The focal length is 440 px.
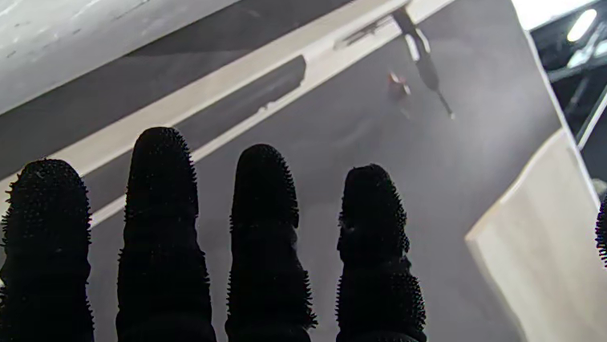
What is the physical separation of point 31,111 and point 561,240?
1189 millimetres

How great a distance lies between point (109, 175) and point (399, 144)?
0.530 metres

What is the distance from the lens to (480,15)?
104.1 cm

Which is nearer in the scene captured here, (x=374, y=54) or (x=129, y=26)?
(x=129, y=26)

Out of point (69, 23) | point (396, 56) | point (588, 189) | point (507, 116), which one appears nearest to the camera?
point (69, 23)

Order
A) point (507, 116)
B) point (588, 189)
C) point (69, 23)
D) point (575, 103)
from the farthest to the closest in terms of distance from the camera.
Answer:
1. point (575, 103)
2. point (588, 189)
3. point (507, 116)
4. point (69, 23)

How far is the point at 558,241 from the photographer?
1142 mm

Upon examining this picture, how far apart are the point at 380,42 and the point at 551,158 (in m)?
0.613

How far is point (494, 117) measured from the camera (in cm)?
103.5

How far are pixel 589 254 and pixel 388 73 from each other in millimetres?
815

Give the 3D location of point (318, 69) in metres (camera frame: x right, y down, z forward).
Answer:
(0.025, -0.174, 0.748)

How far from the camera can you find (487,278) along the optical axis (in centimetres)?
96.1

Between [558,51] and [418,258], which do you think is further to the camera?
[558,51]

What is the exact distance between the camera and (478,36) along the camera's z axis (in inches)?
40.49

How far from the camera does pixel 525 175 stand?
1.081 meters

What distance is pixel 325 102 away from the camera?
752 millimetres

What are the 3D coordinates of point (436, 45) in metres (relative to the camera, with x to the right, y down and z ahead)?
(0.278, -0.265, 0.936)

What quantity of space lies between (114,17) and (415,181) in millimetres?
624

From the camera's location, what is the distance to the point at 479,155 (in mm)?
985

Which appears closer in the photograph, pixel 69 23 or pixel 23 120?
pixel 69 23

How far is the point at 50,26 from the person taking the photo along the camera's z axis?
0.345 m

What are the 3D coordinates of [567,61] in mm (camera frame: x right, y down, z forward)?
(2770, -1161, 4776)

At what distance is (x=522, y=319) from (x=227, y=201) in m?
0.759
